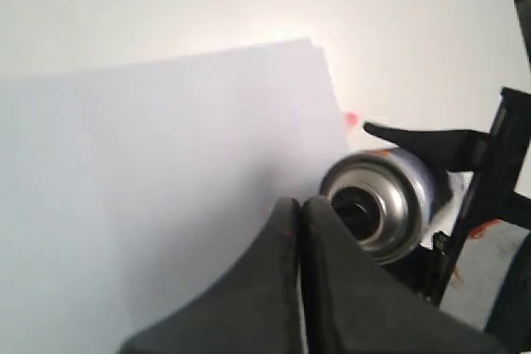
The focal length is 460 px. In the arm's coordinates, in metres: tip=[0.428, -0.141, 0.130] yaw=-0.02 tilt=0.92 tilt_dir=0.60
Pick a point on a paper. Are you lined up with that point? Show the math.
Paper: pixel (144, 172)
Spot straight below the gripper: (57, 217)
Offset right in the picture ≈ 0.046 m
Offset up in the picture ≈ 0.023 m
Picture right, in the arm's axes = (cos(yaw), sin(yaw)) = (cos(-0.02), sin(-0.02)) = (1.000, -0.020)
Picture up, in the arm's axes = (-sin(yaw), cos(yaw)) = (0.020, 1.000)
Move = offset right × picture right + offset up × picture up = 0.046 × (1.000, -0.020) + 0.023 × (0.020, 1.000) = (0.046, 0.022) m
Goal = tip + move = (0.428, -0.141) + (0.046, 0.022) = (0.474, -0.119) m
Distance to move = √(0.046² + 0.022²) = 0.051 m
Lined up (within 0.02 m)? 0.051 ≥ 0.02, so no
